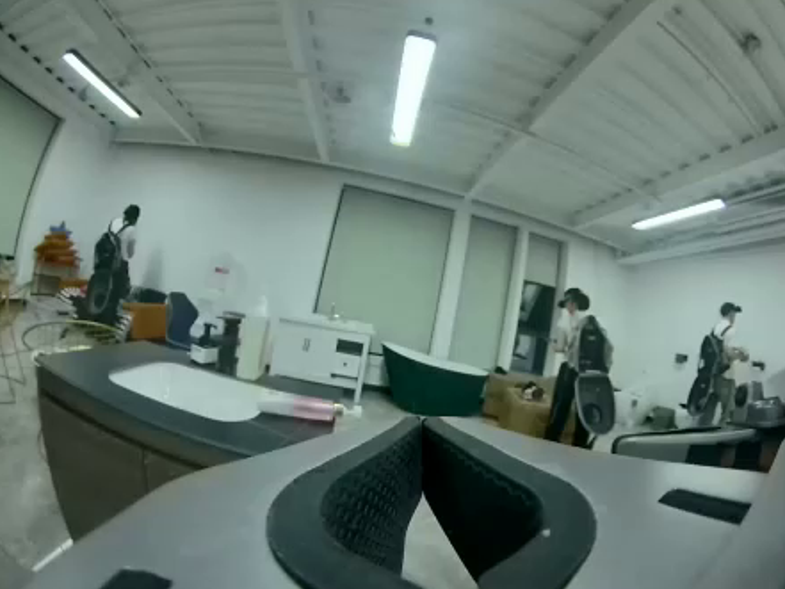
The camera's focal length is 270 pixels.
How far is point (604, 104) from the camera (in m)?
1.694
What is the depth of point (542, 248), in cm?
408.4
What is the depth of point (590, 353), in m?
2.022
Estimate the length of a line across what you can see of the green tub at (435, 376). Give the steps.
Real span ≈ 114.0 cm
Opposite edges: (386, 373), (482, 401)
Span in pixels = √((482 - 386)² + (401 - 373)²) = 100 px
